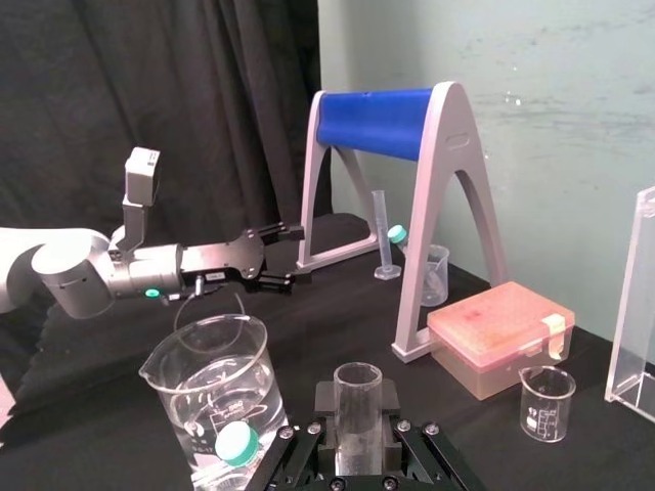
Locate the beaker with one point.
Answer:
[211, 380]

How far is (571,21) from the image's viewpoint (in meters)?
0.604

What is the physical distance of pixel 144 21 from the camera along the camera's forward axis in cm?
106.4

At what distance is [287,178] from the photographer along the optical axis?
990 millimetres

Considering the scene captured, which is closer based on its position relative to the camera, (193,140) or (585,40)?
(585,40)

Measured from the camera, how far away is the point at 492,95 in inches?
30.80

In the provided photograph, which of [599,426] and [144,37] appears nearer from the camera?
[599,426]

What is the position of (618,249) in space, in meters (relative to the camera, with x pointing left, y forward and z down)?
(-0.465, 0.647, -0.005)

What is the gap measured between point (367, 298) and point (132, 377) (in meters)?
0.318

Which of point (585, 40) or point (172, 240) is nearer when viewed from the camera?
point (585, 40)

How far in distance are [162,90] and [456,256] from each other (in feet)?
3.058

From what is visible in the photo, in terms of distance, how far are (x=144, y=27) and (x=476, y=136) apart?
1.058 metres

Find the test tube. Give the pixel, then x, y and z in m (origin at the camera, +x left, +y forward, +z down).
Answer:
(359, 405), at (-0.010, 0.147, 0.056)

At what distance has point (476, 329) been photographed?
384 mm

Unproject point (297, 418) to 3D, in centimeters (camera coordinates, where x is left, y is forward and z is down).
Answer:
(3.3, 38.8, 16.1)

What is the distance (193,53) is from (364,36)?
0.469m

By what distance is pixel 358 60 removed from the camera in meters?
1.184

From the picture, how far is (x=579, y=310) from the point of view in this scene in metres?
0.750

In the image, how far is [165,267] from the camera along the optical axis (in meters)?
0.450
